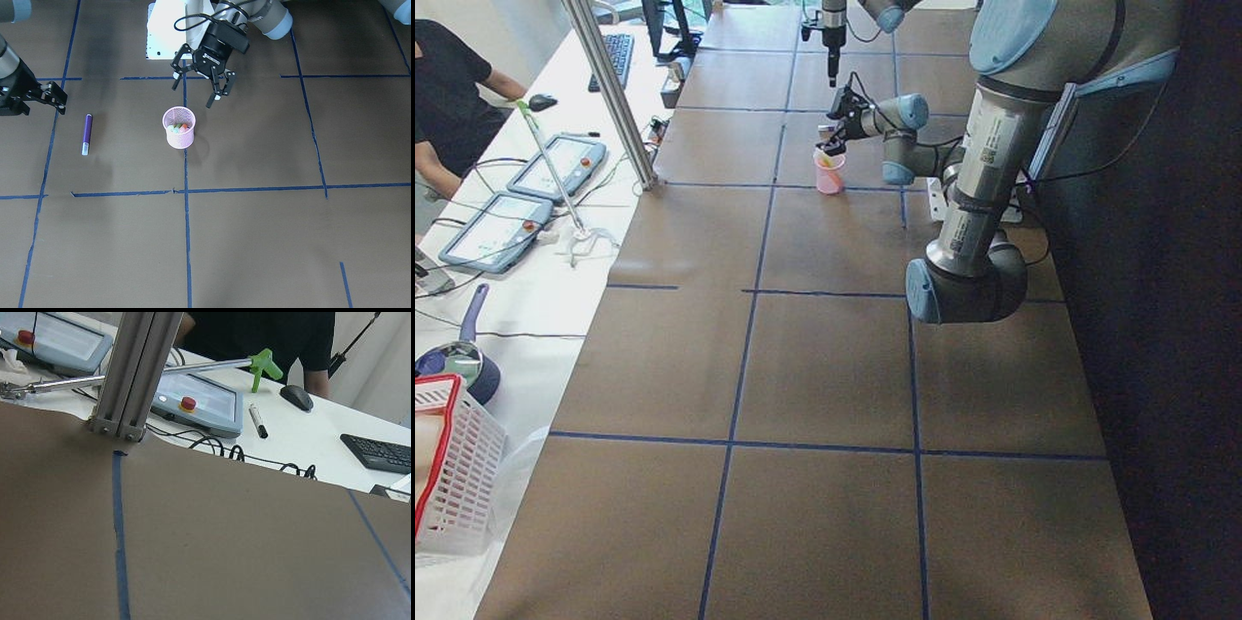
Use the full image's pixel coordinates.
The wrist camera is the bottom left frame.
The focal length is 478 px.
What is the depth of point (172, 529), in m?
0.552
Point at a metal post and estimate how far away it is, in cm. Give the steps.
Location: (139, 350)
Endpoints: (115, 340), (166, 357)
Apparent size = √((166 - 115)² + (357 - 340)²) = 54 px
Real size ≈ 6.1 cm
Depth = focal length · real size / apparent size = 478 · 6.1 / 54 = 54.0 cm
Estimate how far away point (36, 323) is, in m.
0.962
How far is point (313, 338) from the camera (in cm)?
161.4
